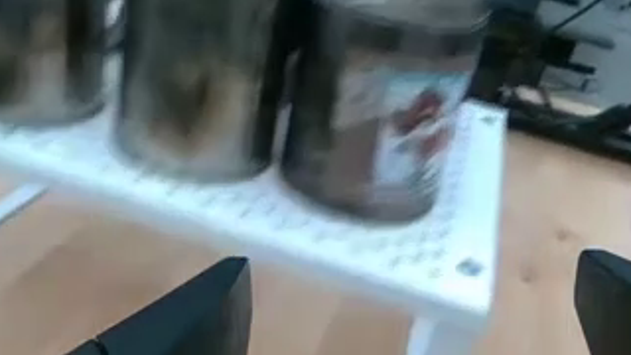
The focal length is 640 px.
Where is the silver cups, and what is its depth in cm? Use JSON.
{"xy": [190, 48], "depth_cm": 24.2}
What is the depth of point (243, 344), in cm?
10.0
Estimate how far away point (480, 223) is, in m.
0.289
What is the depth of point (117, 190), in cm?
25.3
